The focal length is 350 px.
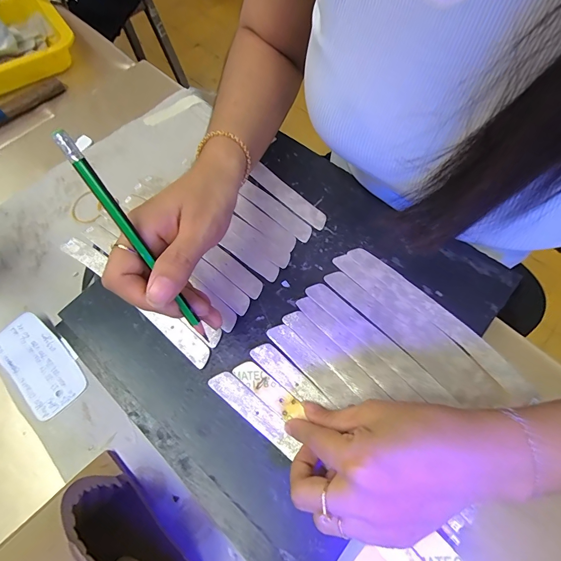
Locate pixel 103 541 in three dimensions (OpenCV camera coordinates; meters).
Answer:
(-0.136, 0.200, 0.269)

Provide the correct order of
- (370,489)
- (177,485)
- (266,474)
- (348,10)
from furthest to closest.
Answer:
(177,485) → (266,474) → (348,10) → (370,489)

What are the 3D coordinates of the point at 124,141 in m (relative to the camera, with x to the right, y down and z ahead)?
(-0.213, -0.190, 0.477)

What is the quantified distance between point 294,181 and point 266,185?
0.031m

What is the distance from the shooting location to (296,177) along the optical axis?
1.250 feet

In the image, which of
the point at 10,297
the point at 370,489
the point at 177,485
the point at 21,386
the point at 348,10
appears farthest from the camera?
the point at 10,297

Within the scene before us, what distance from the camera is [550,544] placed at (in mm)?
282

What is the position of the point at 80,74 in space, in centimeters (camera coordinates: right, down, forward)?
(-31.2, -32.0, 54.5)

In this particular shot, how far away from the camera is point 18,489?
0.302 metres

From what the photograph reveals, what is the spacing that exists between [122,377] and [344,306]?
19.9 cm

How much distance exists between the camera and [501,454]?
0.641 ft

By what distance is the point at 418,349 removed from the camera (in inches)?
11.57

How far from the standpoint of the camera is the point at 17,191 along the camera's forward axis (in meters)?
0.444

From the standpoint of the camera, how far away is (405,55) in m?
0.211

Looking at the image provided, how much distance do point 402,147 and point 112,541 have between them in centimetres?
36.3

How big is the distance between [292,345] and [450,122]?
0.647ft

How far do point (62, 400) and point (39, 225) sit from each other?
21.6 centimetres

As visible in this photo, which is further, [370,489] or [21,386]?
[21,386]

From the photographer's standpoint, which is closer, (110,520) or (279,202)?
(110,520)

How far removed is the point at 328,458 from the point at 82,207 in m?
0.401

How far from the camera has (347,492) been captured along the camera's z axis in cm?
19.4

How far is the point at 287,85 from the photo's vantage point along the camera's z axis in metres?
0.357
